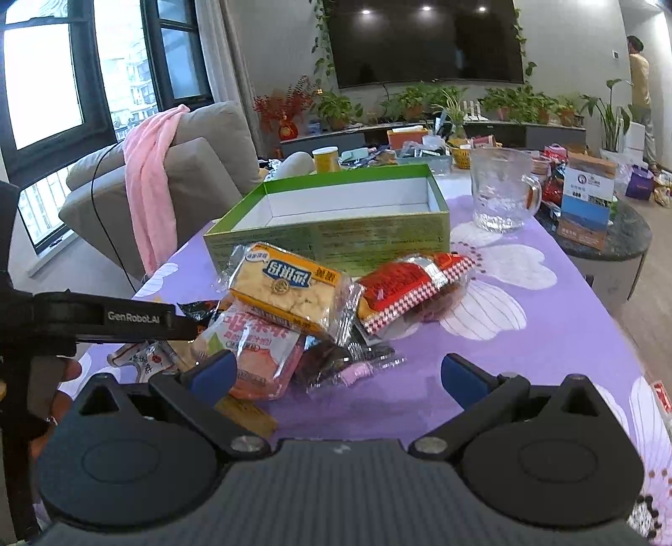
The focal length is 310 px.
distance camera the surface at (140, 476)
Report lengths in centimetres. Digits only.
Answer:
3.9
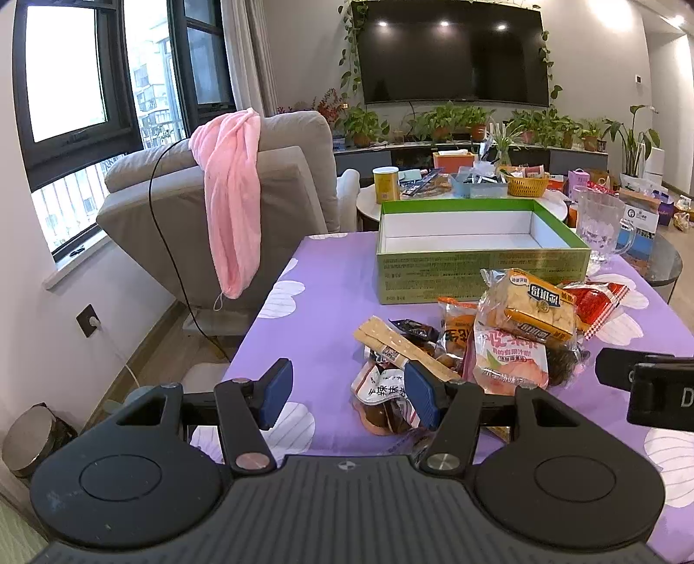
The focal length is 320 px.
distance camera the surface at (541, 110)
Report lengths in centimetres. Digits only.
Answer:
207.3
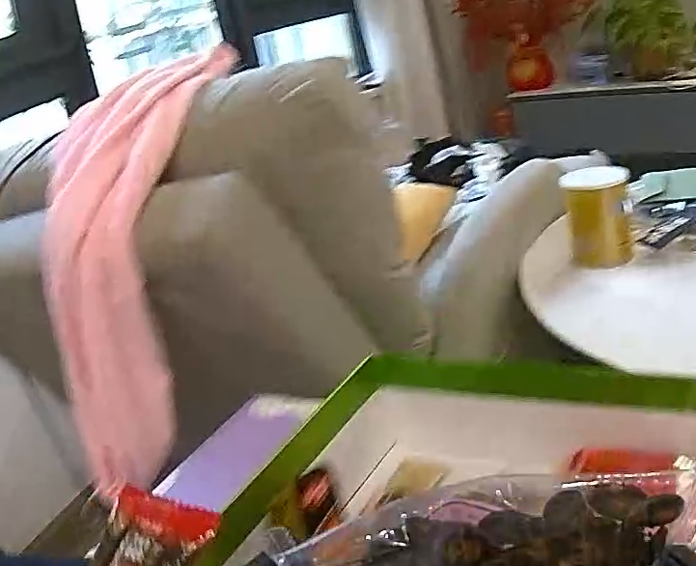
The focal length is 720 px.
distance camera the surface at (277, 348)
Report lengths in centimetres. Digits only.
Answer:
62.4
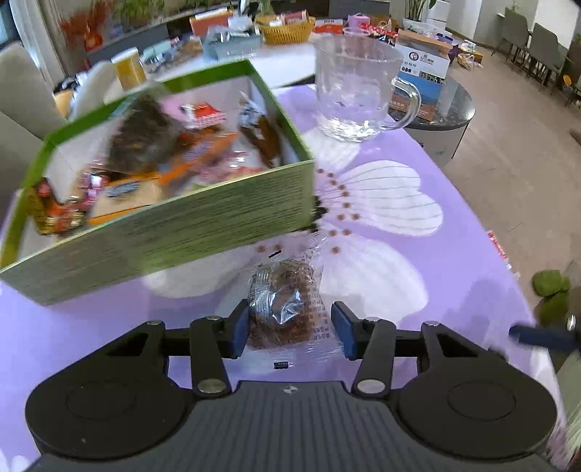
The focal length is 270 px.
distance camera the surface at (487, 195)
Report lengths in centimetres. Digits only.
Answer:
92.5
